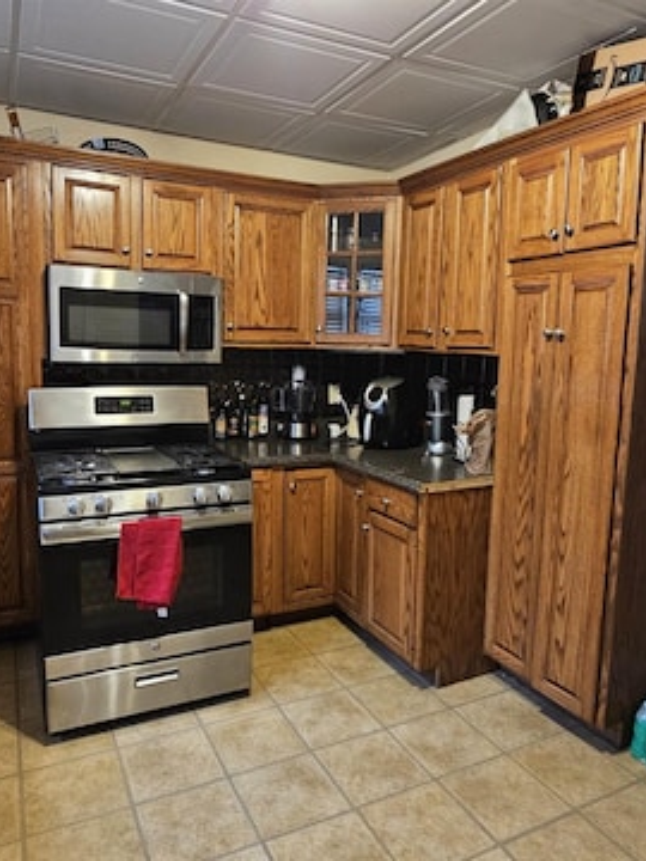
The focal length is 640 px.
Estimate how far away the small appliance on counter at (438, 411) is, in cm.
303.3
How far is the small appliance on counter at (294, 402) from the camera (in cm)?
342.8
